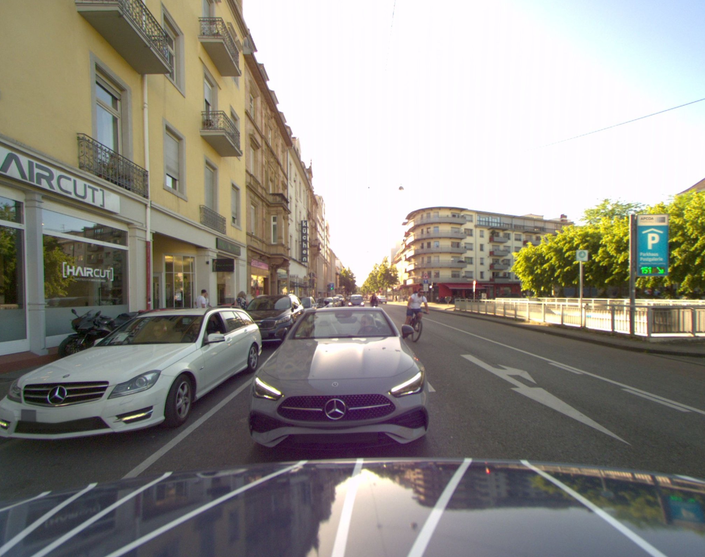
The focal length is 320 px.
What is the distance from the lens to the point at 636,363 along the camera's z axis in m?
7.62

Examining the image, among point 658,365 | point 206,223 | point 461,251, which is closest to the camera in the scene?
point 658,365

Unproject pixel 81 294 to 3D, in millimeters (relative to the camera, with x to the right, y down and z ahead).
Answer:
(-9480, 588, 11433)

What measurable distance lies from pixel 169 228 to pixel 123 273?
2.56m

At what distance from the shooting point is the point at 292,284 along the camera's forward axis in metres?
34.3

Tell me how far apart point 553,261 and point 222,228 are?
2790 centimetres

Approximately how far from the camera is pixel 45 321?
7.22 m

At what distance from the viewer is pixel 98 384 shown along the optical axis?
11.5 ft

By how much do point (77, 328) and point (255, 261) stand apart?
45.6 ft

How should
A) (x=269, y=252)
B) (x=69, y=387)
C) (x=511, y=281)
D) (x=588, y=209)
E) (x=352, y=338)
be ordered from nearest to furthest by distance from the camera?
(x=69, y=387), (x=352, y=338), (x=269, y=252), (x=588, y=209), (x=511, y=281)

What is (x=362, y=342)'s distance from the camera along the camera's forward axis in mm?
5146

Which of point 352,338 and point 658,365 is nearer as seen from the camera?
point 352,338

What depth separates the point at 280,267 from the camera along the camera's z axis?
26072 millimetres

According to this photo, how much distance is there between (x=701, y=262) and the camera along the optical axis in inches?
709

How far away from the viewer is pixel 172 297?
13606mm

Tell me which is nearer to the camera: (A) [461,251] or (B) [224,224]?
(B) [224,224]

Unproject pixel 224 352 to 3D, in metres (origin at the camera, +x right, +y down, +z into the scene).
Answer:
(-2.13, 1.24, 5.32)

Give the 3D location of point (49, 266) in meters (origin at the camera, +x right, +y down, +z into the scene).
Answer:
(-30.67, -1.13, 33.41)

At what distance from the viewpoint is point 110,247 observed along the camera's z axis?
9259 mm

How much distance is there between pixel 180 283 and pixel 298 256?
67.7ft

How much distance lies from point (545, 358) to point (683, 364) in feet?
10.1

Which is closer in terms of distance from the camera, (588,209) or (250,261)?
(250,261)

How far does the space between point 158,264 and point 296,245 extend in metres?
21.2
